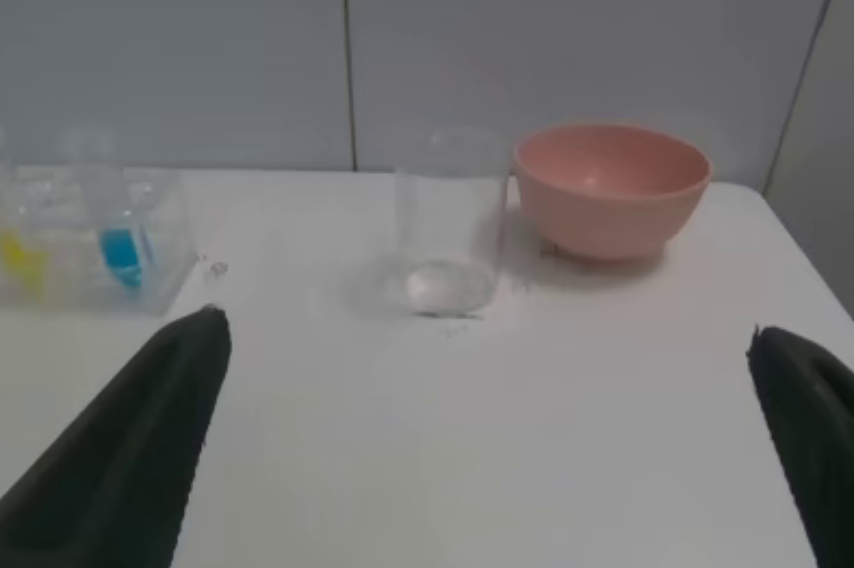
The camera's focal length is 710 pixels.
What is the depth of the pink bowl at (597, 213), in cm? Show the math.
Physical size ≈ 12.6 cm
Edges: (521, 191), (703, 191)
Apparent size = 703 − 521 = 182 px
Depth = focal length × physical size ÷ apparent size = 710 × 12.6 ÷ 182 = 49.2 cm
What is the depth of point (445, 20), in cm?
60.1
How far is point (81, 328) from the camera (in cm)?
48.5
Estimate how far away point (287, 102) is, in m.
0.654
